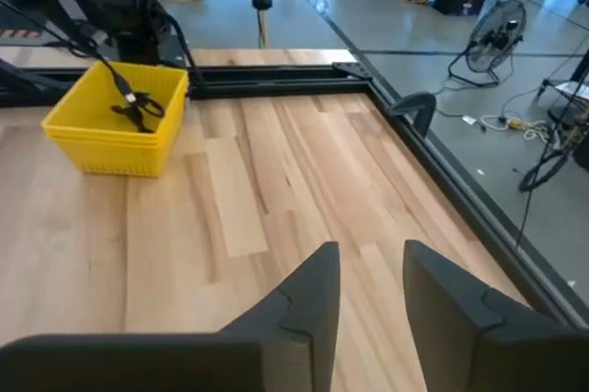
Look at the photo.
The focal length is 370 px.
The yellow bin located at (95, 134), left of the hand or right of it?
left
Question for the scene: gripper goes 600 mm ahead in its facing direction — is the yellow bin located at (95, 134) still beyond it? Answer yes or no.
No.
